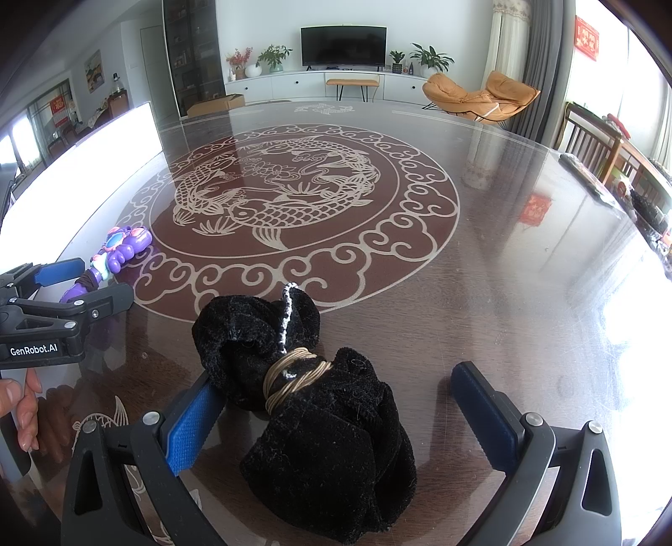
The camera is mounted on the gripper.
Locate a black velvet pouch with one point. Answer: (311, 415)
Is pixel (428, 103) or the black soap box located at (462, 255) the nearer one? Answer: I don't see any black soap box in this image.
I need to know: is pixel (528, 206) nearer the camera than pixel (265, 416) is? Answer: no
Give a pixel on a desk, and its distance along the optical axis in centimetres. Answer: (504, 260), 16.4 cm
